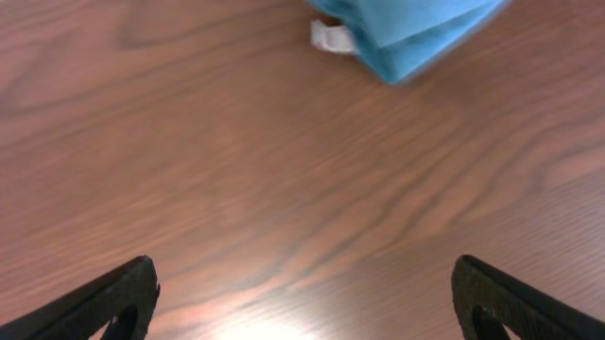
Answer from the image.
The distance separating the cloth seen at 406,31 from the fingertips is 201 millimeters.
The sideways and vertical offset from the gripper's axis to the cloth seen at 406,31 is 77 millimeters to the right and 70 millimeters up.
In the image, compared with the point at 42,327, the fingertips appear higher.
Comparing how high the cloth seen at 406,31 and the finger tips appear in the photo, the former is higher.
